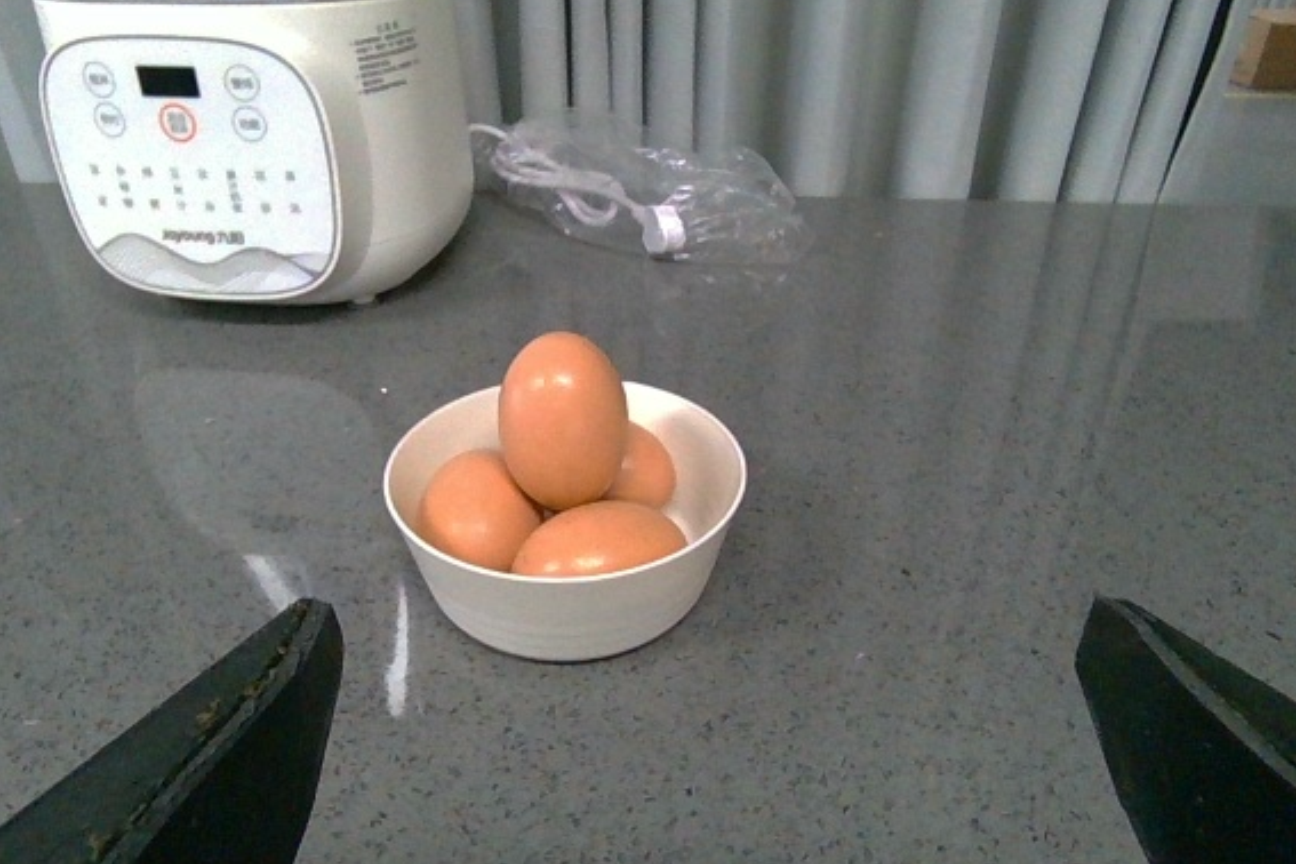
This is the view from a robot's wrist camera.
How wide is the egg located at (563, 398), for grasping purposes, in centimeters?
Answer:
4.1 centimeters
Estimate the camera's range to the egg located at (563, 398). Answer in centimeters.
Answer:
28.3 centimeters
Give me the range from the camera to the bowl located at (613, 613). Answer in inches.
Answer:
10.6 inches
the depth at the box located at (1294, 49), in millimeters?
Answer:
678 millimeters
